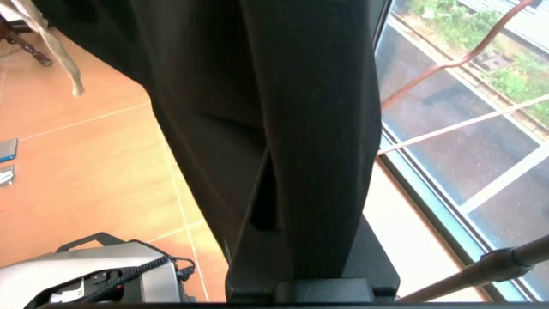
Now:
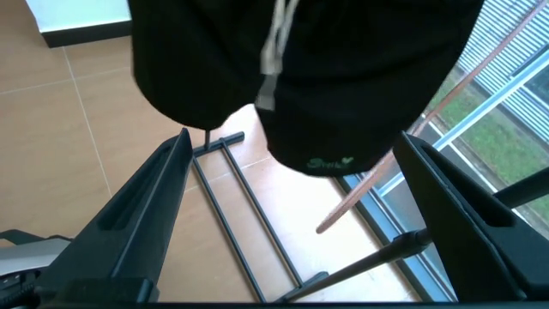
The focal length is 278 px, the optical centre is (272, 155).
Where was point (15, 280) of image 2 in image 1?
[102, 277]
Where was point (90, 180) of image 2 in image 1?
[163, 191]
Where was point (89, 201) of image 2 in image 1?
[162, 210]
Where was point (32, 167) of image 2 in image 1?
[118, 179]
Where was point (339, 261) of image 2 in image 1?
[411, 285]
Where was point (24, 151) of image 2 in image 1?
[113, 165]
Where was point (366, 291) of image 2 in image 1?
out of view
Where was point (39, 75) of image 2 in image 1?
[126, 101]
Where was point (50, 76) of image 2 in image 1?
[134, 101]
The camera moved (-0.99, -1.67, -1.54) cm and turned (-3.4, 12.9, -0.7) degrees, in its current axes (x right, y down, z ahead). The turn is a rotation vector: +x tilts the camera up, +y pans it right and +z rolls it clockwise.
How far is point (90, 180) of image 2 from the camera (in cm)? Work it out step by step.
In image 1: (163, 191)
Lens distortion: small
With the camera's turn undone = (163, 191) rotated by (3.4, -12.9, 0.7) degrees = (83, 176)
Shift in x = 83 − 90 = -7 px, too small to triangulate
Estimated depth ≈ 108.0 cm
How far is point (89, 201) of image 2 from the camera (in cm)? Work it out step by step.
In image 1: (162, 210)
Lens distortion: small
With the camera's turn undone = (162, 210) rotated by (3.4, -12.9, 0.7) degrees = (82, 197)
Shift in x = 82 − 89 = -7 px, too small to triangulate
Estimated depth ≈ 103.8 cm
